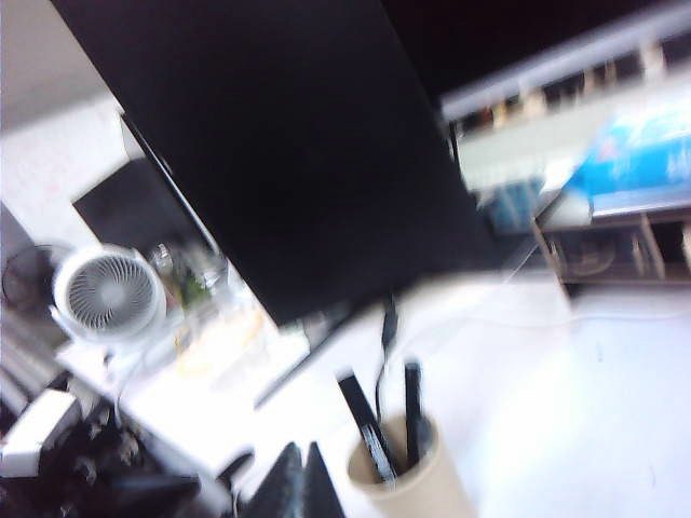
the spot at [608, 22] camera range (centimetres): 42.3
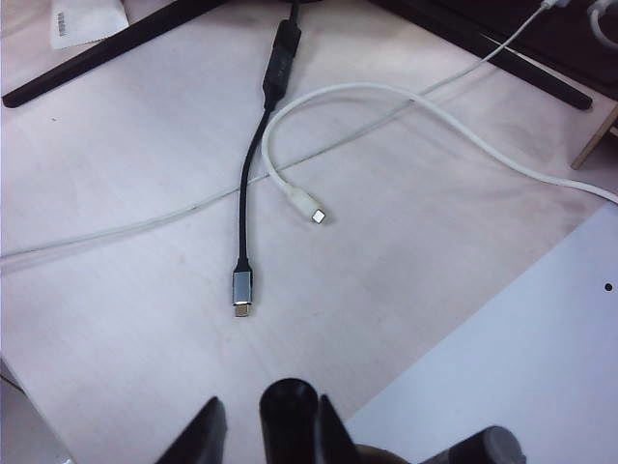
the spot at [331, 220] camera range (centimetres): 30.0
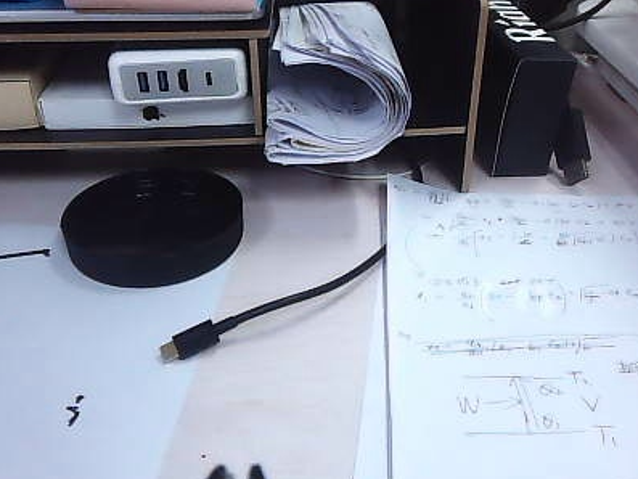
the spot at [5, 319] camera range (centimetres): 36.0
